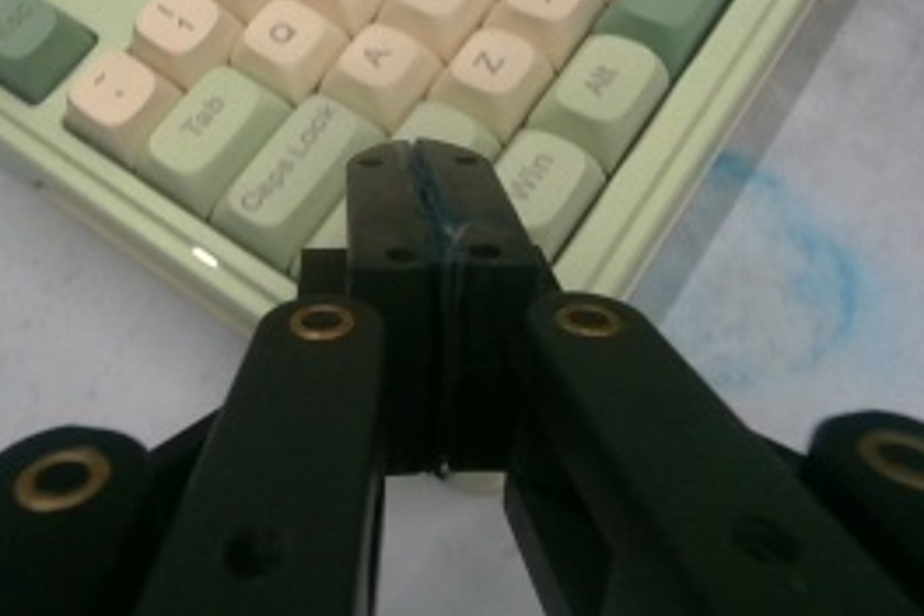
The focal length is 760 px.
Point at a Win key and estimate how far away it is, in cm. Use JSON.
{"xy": [547, 180], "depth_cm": 12.8}
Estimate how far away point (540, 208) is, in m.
0.126
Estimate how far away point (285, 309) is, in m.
0.081
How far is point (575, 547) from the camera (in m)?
0.075
